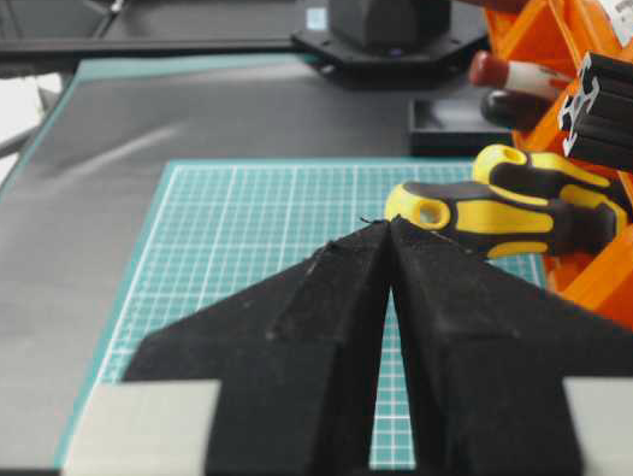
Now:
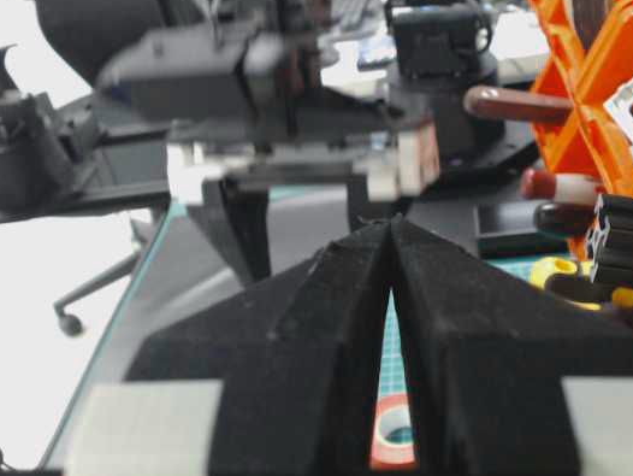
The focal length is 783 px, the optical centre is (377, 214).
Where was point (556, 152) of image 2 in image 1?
[512, 36]
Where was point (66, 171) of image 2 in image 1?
out of view
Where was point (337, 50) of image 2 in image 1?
out of view
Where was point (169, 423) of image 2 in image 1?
on the gripper
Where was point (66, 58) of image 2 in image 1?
out of view
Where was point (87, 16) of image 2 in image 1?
out of view
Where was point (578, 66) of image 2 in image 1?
out of view
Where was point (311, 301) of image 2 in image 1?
on the gripper
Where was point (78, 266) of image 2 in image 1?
out of view
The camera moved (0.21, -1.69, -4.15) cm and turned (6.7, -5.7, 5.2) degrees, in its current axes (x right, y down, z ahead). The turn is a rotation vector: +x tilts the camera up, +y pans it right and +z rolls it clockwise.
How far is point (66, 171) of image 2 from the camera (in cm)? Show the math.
Same point in image 1: out of view, so can't triangulate
Estimated depth ≈ 80.3 cm
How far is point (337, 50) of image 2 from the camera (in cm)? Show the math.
Same point in image 1: out of view, so can't triangulate
Estimated depth ≈ 113.0 cm
